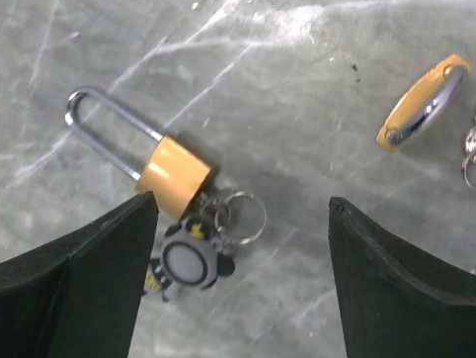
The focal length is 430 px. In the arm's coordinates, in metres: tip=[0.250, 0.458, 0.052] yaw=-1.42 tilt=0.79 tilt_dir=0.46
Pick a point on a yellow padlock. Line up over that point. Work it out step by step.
Yellow padlock: at (412, 124)
Where the gripper would land: (269, 184)
Error right in the picture: about 0.055 m
Error up in the picture: about 0.030 m
Picture right, in the arm's axes = (cos(yaw), sin(yaw)) = (cos(-1.42), sin(-1.42)) = (0.150, -0.989)
Picture up, in the arm's axes = (-sin(yaw), cos(yaw)) = (0.989, 0.150)
Move = error right * picture right + error up * picture up = 0.055 * (0.150, -0.989) + 0.030 * (0.989, 0.150) = (0.038, -0.050) m
Goal = tip + move = (0.250, 0.458) + (0.038, -0.050) = (0.288, 0.408) m
Distance to move = sqrt(0.038^2 + (-0.050)^2) = 0.063 m
Lined up before moving (within 0.02 m)? 0.063 >= 0.02, so no
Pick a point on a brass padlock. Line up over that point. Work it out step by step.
Brass padlock: at (173, 174)
Where the gripper would land: (269, 184)
Error right in the picture: about -0.039 m
Error up in the picture: about 0.005 m
Picture right, in the arm's axes = (cos(yaw), sin(yaw)) = (cos(-1.42), sin(-1.42)) = (0.150, -0.989)
Picture up, in the arm's axes = (-sin(yaw), cos(yaw)) = (0.989, 0.150)
Move = error right * picture right + error up * picture up = -0.039 * (0.150, -0.989) + 0.005 * (0.989, 0.150) = (-0.001, 0.039) m
Goal = tip + move = (0.250, 0.458) + (-0.001, 0.039) = (0.249, 0.497) m
Distance to move = sqrt((-0.001)^2 + 0.039^2) = 0.039 m
Lined up before moving (within 0.02 m)? 0.039 >= 0.02, so no
